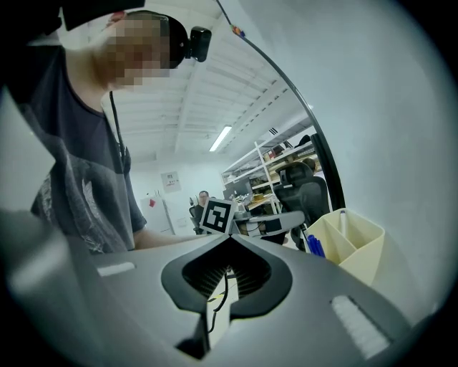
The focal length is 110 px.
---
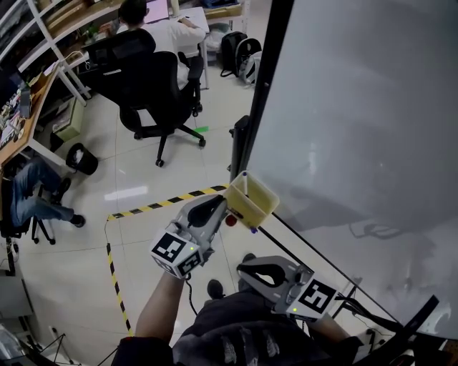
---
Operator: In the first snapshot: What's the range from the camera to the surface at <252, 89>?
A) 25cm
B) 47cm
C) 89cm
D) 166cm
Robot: D
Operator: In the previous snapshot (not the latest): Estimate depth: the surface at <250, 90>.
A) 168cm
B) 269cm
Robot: A
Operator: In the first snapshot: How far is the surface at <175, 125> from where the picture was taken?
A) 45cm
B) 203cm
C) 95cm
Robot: B
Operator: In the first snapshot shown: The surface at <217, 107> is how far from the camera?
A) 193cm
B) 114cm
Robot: A
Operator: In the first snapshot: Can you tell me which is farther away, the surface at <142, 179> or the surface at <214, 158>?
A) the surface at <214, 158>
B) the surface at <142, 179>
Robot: A
